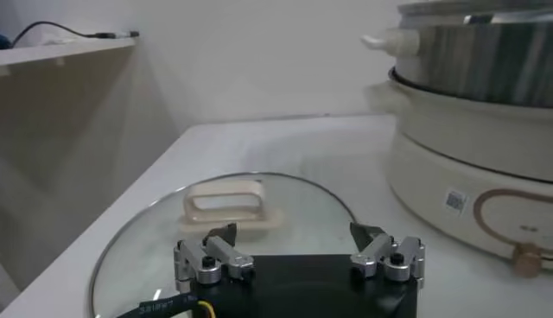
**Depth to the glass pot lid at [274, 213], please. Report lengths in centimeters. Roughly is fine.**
31 centimeters

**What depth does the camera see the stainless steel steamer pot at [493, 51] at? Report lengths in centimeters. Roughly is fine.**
20 centimeters

